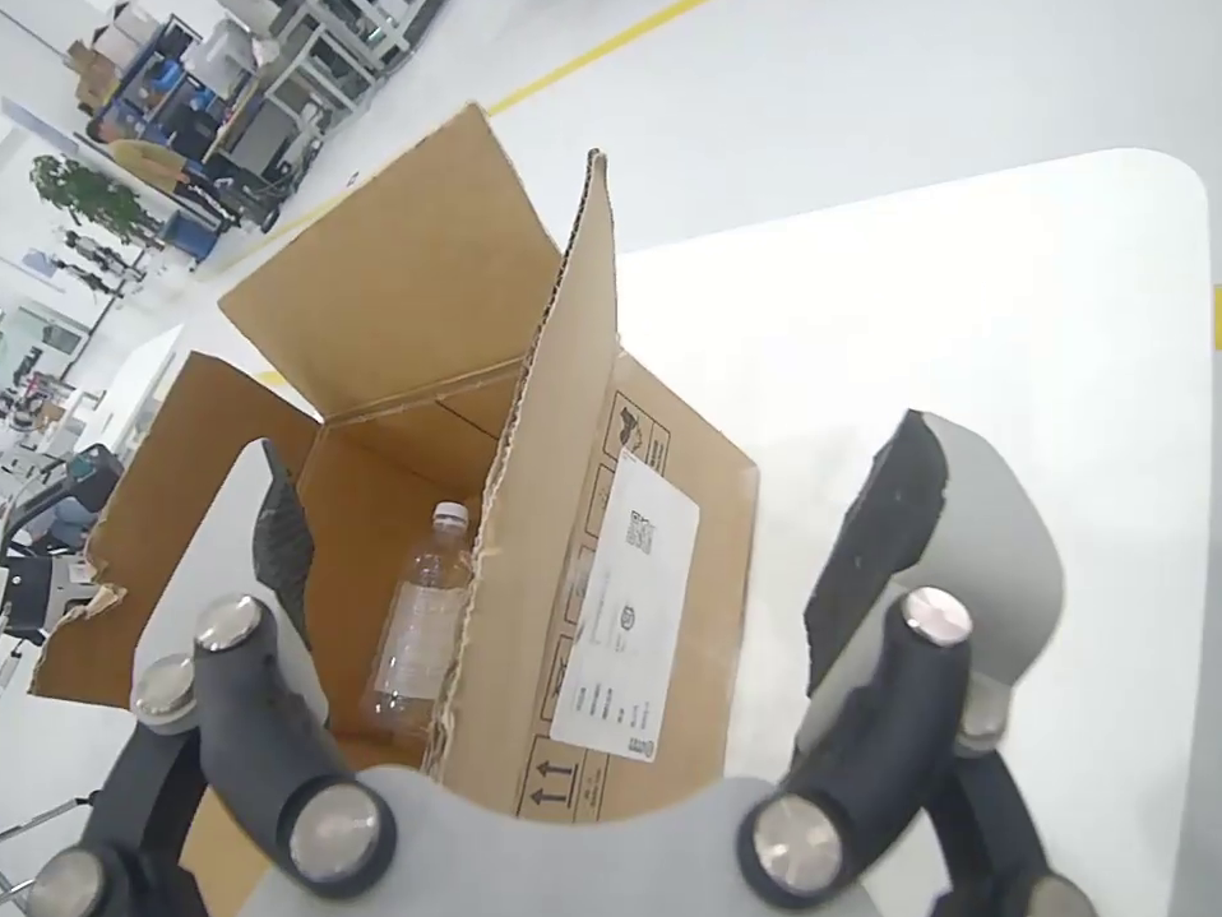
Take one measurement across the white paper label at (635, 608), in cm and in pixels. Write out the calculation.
Physical size ≈ 12.6 cm
Endpoints: (600, 750), (667, 481)
Size in pixels = sqrt((667 - 600)^2 + (750 - 481)^2) = 277 px
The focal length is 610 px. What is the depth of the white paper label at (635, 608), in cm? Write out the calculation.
Depth = focal length * physical size / size in pixels = 610 * 12.6 / 277 = 27.7 cm
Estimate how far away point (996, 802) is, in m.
0.075
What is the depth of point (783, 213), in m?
1.373
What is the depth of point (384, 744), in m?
0.477
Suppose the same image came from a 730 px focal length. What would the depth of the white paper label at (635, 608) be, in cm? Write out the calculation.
Depth = focal length * physical size / size in pixels = 730 * 12.6 / 277 = 33.2 cm
